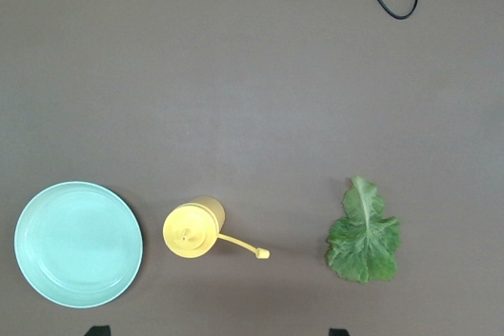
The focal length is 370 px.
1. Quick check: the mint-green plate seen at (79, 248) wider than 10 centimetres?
Yep.
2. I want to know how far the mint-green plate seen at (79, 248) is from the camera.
586 millimetres.
